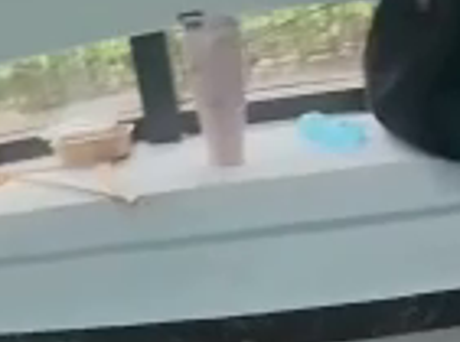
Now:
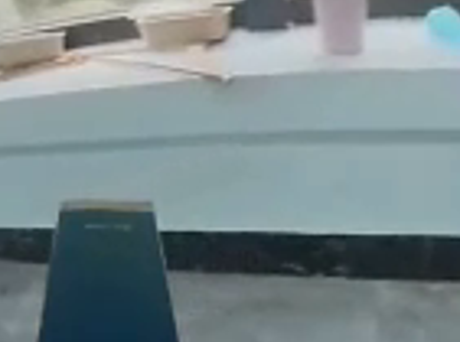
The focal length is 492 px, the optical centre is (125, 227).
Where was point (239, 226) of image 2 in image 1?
[156, 317]
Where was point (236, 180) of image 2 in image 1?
[148, 280]
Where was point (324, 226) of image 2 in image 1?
[229, 310]
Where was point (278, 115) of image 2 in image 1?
[178, 224]
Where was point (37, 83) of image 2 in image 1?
out of view
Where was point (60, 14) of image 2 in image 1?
out of view
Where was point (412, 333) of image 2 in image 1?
out of view
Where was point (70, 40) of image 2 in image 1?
out of view
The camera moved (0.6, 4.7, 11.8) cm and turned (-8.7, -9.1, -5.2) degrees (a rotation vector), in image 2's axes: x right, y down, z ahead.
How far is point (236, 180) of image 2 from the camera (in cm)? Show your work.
Match in image 1: (148, 280)
Lens distortion: small
With the camera's turn undone = (148, 280) rotated by (8.7, 9.1, 5.2) degrees = (226, 211)
Shift in y = 211 − 180 = 31 px
Pixels from centre = 211 − 227 = -16 px
Depth = (focal length × move down − pixels from centre × move ahead) / shift = (492 × 4.7 − (-16) × 11.8) / 31 = (2312.4 − (-188.8)) / 31 = 2501.2 / 31 = 80.7 cm
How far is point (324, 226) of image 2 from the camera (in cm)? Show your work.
Match in image 1: (229, 310)
Lens distortion: too large to triangulate
Estimated depth ≈ 79.1 cm
